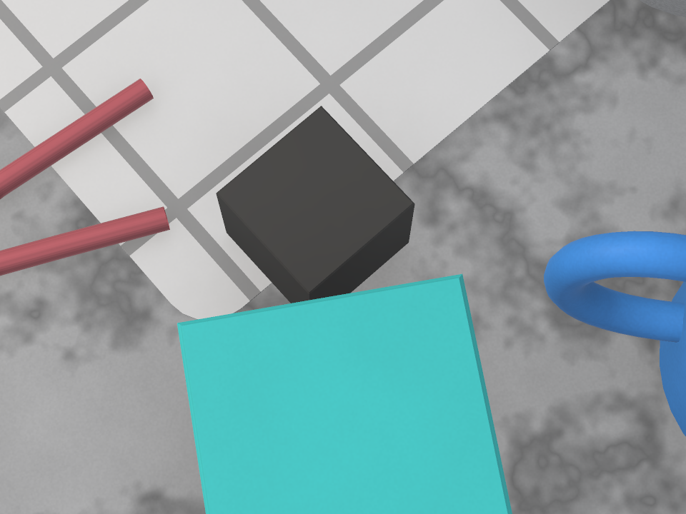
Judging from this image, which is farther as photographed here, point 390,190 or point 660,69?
point 660,69

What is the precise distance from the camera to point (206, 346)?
12.37 inches

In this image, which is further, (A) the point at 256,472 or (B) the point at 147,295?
(B) the point at 147,295

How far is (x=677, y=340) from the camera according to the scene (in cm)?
35.6

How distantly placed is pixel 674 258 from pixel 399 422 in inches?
2.65

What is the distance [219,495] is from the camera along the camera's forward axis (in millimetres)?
305

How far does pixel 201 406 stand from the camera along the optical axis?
1.019 feet

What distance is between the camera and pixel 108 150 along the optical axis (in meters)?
0.393

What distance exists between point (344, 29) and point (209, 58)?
0.125 feet

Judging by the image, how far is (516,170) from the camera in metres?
0.392

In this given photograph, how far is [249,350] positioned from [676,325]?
109 mm

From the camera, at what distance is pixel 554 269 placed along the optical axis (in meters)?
0.326

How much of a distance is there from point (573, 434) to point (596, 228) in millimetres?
56

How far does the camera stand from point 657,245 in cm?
30.5

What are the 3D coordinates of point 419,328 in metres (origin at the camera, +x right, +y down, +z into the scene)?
(0.017, 0.016, 0.315)

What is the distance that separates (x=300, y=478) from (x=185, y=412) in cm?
7.5

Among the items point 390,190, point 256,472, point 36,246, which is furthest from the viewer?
point 36,246

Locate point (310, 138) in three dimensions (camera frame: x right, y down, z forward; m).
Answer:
(-0.008, -0.029, 0.358)

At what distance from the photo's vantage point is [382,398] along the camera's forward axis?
311 millimetres

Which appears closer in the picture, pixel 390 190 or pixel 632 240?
pixel 632 240

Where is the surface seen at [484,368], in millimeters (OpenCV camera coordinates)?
(37, 29, 377)

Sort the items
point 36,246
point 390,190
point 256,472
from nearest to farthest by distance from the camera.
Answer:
point 256,472 → point 390,190 → point 36,246

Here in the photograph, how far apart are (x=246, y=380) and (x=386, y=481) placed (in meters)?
0.037
